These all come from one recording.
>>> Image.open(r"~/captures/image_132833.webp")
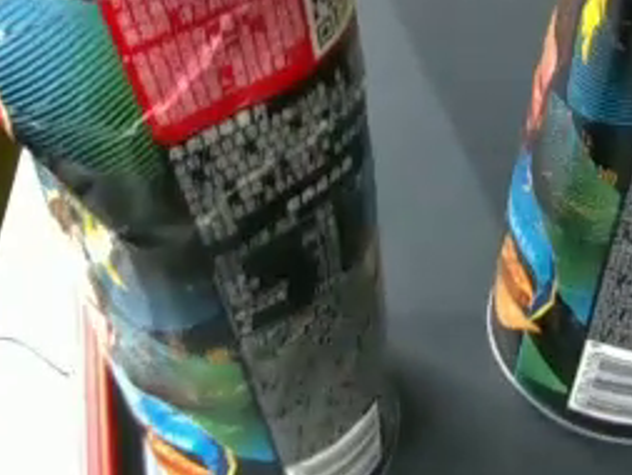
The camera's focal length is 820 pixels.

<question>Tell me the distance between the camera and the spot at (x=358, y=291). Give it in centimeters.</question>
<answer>15.5</answer>
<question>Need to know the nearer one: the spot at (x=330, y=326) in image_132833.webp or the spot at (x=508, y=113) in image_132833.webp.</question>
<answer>spot at (x=330, y=326) in image_132833.webp</answer>
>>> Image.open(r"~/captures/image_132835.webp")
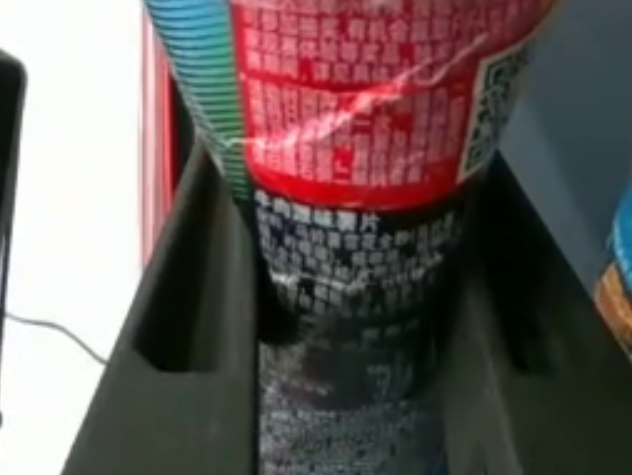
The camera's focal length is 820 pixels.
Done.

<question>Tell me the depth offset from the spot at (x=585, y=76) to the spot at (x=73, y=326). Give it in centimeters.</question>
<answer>96.5</answer>
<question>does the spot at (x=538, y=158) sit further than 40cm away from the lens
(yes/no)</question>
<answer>No.</answer>
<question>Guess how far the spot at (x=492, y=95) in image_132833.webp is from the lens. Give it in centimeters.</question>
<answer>30.4</answer>
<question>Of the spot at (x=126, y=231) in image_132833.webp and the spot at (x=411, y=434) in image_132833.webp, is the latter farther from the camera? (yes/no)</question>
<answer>Yes.</answer>
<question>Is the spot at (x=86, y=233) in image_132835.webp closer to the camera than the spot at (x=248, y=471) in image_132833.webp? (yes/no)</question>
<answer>No.</answer>
